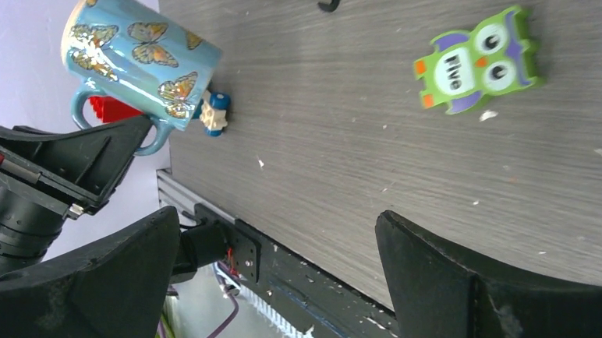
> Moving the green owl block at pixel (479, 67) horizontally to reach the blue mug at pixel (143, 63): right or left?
left
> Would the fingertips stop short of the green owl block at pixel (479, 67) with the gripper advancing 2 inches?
yes
